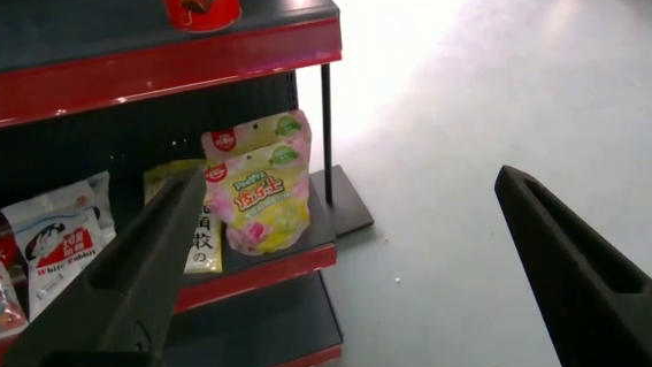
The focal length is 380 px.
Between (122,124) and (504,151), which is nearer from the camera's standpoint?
(122,124)

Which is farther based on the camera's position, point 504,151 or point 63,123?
point 504,151

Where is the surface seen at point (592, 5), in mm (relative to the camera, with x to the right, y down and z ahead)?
(1593, -1064, 2309)

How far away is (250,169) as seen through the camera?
57.0 cm

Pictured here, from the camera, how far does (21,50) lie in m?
0.324

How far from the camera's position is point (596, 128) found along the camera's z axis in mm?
1735

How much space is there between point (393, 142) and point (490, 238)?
539 millimetres

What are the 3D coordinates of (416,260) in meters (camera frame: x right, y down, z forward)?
(0.310, 0.263, 1.278)

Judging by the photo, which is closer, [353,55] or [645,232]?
[645,232]

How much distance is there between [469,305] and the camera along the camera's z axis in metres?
1.196

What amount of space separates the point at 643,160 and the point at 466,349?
123.2 centimetres

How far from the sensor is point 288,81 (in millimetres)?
765

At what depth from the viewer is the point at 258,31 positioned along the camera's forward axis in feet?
1.132

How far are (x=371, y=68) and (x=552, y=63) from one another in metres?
0.940

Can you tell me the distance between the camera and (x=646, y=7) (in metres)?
2.314

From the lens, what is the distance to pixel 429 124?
1675 millimetres

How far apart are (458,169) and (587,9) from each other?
1584 mm

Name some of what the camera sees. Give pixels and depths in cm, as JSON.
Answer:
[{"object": "pink bag", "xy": [260, 186], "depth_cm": 59.3}]
